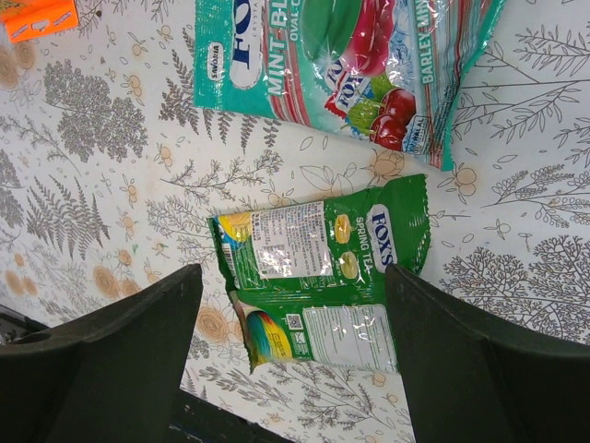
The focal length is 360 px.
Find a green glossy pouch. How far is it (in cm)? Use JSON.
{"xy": [323, 245], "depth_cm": 23.6}
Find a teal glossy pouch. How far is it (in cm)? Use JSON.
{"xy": [277, 65], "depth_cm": 20.9}
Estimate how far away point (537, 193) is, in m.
0.19
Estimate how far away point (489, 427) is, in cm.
7.0
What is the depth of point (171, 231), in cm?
32.7
